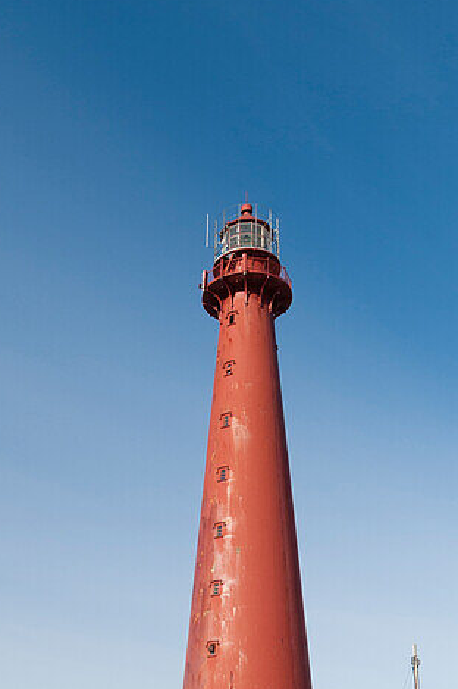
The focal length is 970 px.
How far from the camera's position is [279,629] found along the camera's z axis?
3044 cm

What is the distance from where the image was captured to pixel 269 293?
3610cm

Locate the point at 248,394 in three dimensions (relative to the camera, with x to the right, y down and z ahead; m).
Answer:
(0.65, 1.78, 33.81)

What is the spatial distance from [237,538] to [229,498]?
1409mm

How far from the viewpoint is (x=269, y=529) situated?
31.7m

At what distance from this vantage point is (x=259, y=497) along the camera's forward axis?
32118 millimetres

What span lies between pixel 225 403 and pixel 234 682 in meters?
9.52

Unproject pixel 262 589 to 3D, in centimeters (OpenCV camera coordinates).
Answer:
(104, 788, 3077)

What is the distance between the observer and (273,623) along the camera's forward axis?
30398 mm

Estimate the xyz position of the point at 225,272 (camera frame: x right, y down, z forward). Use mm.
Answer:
(-178, -2547, 35736)

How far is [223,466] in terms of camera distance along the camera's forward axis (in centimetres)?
3296

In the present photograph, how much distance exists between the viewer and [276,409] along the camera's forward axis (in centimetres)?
3412

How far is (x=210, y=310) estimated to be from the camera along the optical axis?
37099mm

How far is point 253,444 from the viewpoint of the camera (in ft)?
108
